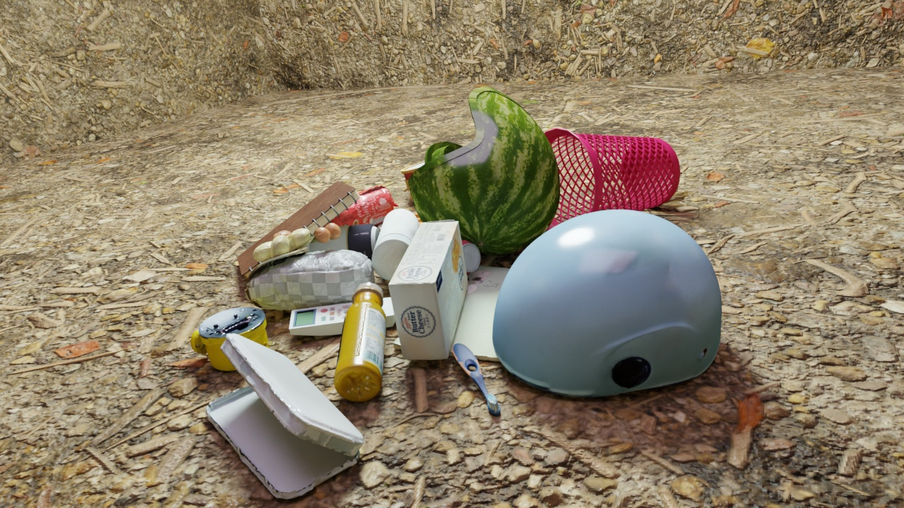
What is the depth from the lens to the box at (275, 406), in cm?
67.0
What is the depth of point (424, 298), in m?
0.81
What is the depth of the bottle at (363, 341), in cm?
78.6
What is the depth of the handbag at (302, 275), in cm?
94.3
